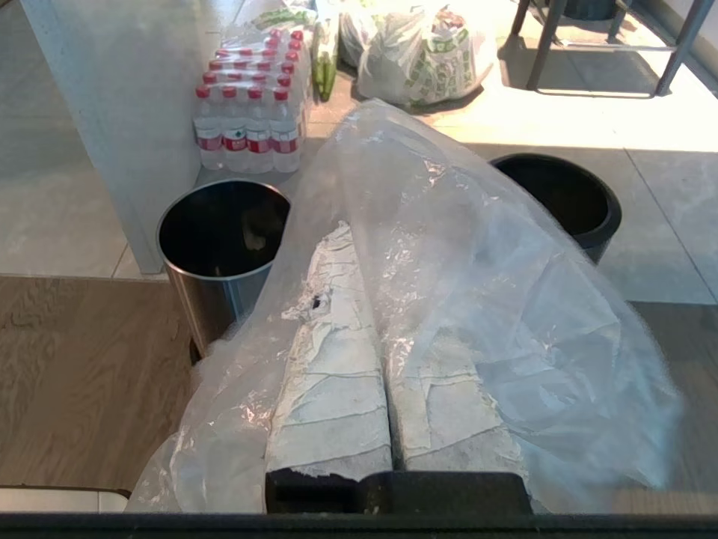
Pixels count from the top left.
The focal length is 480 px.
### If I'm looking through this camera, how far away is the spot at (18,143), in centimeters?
Maybe 127.7 cm.

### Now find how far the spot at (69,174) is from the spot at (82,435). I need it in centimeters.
Approximately 74.2 cm.

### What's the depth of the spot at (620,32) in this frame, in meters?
Roughly 1.898 m.

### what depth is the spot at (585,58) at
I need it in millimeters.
1735 mm, roughly.

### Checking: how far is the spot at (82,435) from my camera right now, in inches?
About 29.5 in.

